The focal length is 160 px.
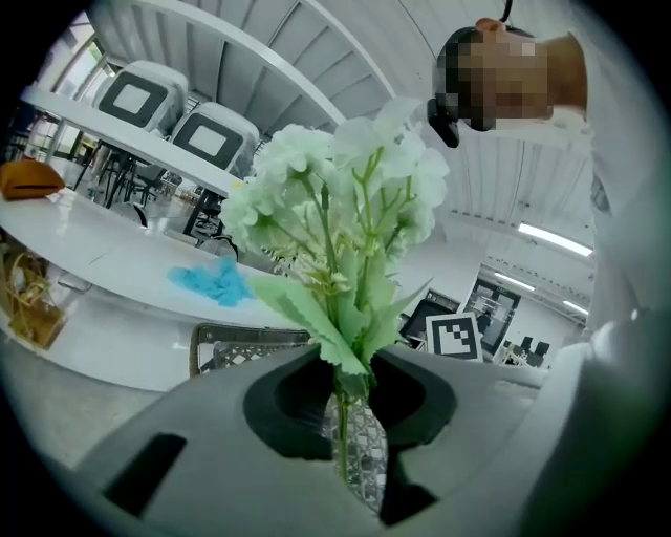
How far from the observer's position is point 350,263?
0.086 meters

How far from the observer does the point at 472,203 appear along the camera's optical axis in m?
2.276

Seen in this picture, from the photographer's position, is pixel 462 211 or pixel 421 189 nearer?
pixel 421 189

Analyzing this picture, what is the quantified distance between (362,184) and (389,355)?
0.318 ft

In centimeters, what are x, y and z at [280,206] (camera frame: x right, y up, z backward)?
(-3.9, 3.9, -9.7)

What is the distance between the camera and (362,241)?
0.090 m

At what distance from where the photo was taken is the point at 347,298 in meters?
0.087

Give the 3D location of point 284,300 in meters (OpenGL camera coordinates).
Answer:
(-0.028, -0.018, -0.076)

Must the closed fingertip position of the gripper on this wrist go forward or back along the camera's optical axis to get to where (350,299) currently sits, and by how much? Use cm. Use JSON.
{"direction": "back", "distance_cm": 2.4}

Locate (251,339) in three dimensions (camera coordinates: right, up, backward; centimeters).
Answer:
(-24.9, -20.7, -38.7)

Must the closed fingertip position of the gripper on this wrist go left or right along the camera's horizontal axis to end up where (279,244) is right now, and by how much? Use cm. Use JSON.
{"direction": "left", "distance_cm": 4.9}

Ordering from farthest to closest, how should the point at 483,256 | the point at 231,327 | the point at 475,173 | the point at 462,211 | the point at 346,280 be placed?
1. the point at 483,256
2. the point at 462,211
3. the point at 475,173
4. the point at 231,327
5. the point at 346,280

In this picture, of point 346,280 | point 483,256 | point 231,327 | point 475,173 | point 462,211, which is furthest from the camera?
point 483,256

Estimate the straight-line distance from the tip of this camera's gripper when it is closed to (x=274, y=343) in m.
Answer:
0.413

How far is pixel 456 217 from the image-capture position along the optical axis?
2.784 meters

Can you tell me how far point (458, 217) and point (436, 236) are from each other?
1.135 m

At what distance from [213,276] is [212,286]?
6.1 cm

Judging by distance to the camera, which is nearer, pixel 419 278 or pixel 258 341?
pixel 258 341

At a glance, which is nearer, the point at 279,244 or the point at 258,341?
the point at 279,244

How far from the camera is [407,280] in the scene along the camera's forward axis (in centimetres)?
404.1

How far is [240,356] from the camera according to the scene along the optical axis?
317mm

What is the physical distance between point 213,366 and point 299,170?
407 millimetres

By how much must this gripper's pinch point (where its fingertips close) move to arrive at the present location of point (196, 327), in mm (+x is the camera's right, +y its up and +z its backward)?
(-366, -102, -191)

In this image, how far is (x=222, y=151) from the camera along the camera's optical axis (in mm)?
395

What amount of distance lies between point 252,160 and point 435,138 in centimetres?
226.8

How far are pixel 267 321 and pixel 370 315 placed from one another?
591 mm

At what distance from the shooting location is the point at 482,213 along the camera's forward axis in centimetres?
231.2
